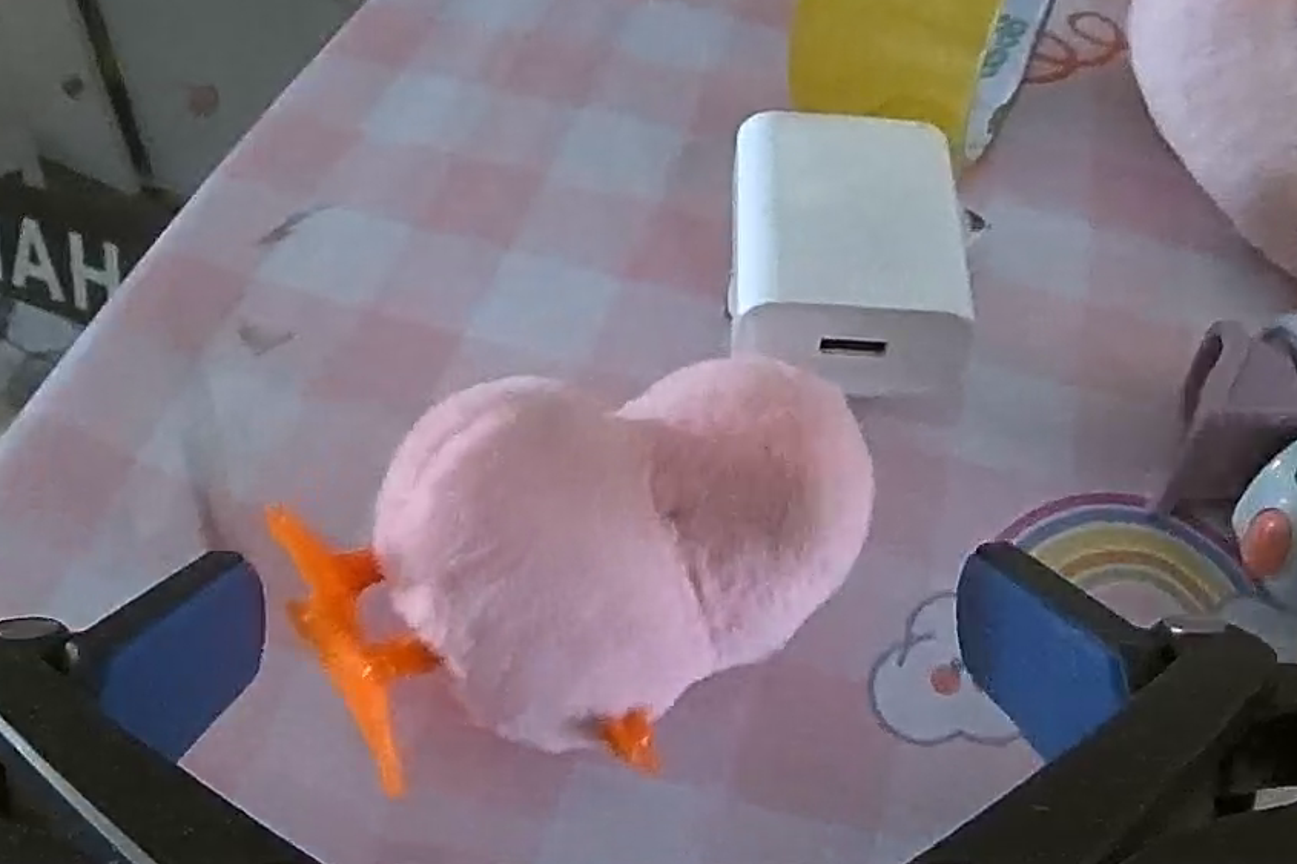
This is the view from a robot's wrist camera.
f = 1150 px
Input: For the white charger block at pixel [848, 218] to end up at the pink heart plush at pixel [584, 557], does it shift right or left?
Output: left
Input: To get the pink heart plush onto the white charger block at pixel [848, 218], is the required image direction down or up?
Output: up
